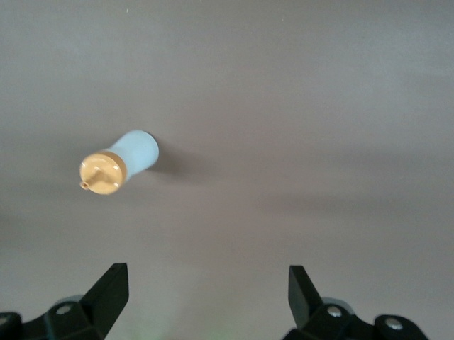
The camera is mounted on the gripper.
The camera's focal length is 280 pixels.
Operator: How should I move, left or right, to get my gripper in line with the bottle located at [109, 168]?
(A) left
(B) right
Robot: (A) left
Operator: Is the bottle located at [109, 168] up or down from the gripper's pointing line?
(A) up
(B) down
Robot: (A) up
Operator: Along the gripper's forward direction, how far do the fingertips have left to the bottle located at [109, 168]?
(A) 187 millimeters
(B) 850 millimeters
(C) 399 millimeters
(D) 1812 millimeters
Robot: (A) 187 millimeters
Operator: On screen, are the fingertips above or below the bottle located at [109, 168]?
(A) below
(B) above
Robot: (A) below
